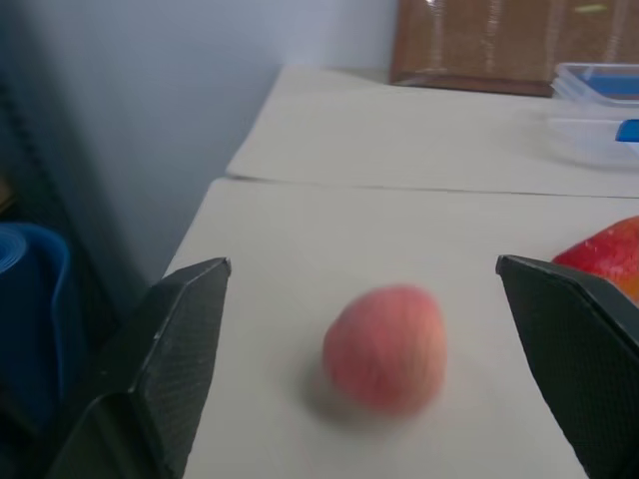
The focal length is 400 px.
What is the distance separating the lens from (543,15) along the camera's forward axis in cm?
53.9

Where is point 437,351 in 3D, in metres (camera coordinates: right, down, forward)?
(0.052, 0.048, 0.171)

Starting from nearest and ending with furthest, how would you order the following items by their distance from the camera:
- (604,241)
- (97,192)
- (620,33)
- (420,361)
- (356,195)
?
1. (420,361)
2. (604,241)
3. (356,195)
4. (620,33)
5. (97,192)

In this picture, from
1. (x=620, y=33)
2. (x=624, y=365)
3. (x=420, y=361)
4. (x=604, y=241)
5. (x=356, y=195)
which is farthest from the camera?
(x=620, y=33)

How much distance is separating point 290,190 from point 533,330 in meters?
0.298

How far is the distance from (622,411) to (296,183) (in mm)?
334

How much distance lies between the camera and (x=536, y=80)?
0.564 metres

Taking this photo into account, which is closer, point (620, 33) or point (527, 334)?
point (527, 334)

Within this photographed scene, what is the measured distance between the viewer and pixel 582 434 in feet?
0.232

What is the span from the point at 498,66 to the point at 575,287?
1.991 feet

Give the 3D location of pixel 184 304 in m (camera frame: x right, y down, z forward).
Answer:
(-0.025, 0.012, 0.073)

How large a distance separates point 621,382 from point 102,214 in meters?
0.966

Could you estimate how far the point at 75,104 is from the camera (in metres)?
0.789

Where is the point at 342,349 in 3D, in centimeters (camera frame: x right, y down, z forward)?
(1.0, 4.8, 17.4)

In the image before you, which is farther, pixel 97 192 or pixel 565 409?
pixel 97 192

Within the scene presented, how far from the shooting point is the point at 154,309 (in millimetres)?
69

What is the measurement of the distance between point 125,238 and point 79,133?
0.241m

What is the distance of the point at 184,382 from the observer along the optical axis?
7.1 cm

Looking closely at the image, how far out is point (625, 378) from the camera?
0.062 metres

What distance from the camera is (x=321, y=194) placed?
36.6 cm

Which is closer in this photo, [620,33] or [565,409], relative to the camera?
[565,409]

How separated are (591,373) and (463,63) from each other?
0.620m

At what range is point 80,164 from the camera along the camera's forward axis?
82.4cm
